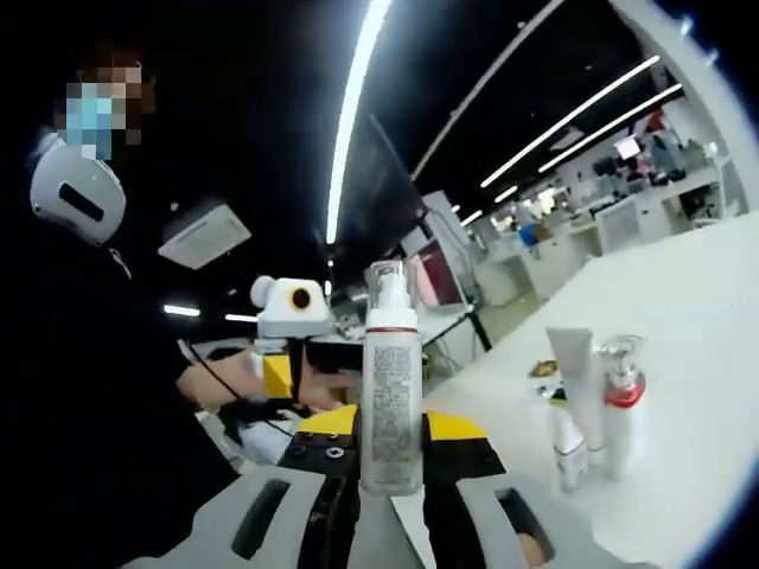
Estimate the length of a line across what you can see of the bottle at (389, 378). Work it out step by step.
True span ≈ 2.6 cm
Endpoints: (363, 378), (421, 378)
Span in the image = 421 - 363 = 58 px
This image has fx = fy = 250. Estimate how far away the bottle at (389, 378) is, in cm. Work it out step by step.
Distance from the camera = focal length * true span / span in the image = 250 * 2.6 / 58 = 11.2 cm
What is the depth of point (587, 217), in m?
1.978
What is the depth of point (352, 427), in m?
0.085
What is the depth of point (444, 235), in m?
4.894
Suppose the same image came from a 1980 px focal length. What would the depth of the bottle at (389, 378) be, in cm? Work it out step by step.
Distance from the camera = focal length * true span / span in the image = 1980 * 2.6 / 58 = 88.8 cm
